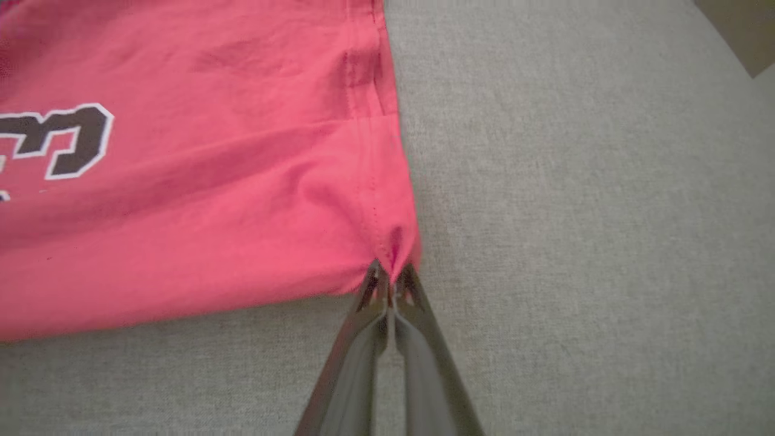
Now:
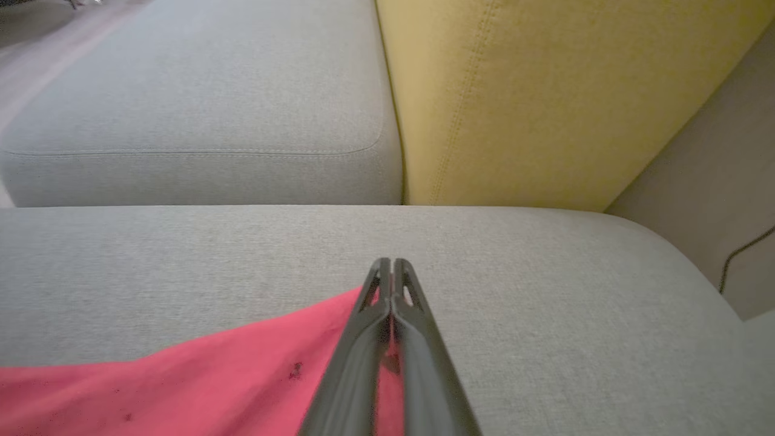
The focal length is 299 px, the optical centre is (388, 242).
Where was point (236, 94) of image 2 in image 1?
out of view
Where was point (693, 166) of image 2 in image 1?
out of view
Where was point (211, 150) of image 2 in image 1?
out of view
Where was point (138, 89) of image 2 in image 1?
out of view
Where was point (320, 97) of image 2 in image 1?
out of view
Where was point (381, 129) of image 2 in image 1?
out of view
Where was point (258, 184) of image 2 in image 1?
out of view
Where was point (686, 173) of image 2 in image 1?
out of view
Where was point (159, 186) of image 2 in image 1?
out of view
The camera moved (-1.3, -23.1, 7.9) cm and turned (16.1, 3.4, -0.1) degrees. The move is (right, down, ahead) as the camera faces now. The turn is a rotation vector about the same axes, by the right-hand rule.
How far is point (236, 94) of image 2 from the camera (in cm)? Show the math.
In image 1: out of view, so can't triangulate
Depth ~ 41.4 cm
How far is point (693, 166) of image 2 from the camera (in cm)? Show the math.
In image 1: out of view, so can't triangulate
Depth ~ 31.6 cm
